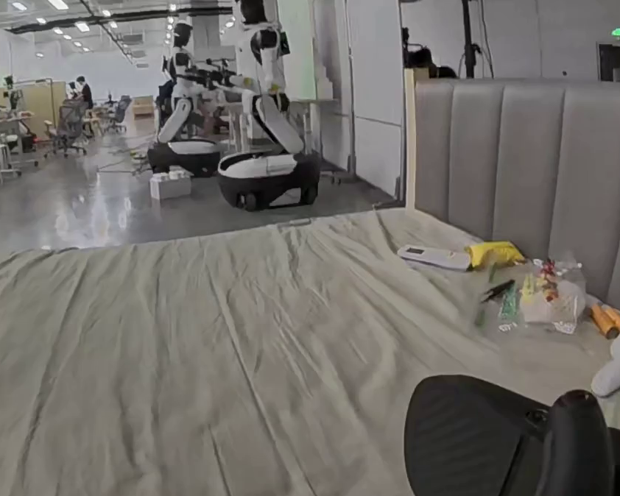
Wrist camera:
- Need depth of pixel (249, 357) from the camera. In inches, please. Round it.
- About 22 in.
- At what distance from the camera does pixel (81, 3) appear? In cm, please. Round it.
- Somewhere near 566 cm.
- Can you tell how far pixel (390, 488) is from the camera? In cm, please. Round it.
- Estimated at 37 cm.
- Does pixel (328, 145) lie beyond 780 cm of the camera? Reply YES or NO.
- NO
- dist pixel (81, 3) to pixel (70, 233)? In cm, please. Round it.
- ~572 cm
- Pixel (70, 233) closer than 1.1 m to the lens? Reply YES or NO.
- NO
